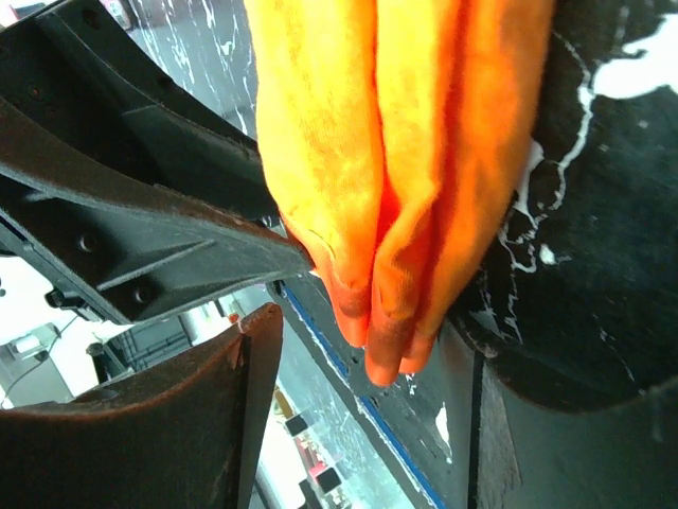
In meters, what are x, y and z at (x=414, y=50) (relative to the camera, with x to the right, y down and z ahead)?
(0.013, -0.035, 0.078)

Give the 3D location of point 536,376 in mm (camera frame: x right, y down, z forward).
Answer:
(36, 22, 80)

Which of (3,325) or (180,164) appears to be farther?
(3,325)

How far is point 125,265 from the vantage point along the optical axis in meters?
0.18

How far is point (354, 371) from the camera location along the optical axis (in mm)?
301

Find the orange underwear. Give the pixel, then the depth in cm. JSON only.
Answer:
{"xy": [398, 138], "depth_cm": 9.1}

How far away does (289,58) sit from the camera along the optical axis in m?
0.09

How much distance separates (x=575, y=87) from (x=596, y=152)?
0.01 meters

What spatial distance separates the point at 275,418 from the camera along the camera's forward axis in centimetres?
130.9

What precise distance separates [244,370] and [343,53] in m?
0.07

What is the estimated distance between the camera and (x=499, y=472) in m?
0.07

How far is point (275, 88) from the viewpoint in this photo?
0.327 feet

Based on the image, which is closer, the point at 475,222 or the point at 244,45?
the point at 475,222

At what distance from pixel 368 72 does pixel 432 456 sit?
209 millimetres

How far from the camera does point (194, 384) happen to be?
0.276 feet

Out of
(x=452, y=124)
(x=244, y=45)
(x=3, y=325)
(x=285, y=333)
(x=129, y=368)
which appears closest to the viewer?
(x=452, y=124)

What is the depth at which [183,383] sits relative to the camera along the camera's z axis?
8.5cm

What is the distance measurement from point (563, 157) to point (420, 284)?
0.151 feet
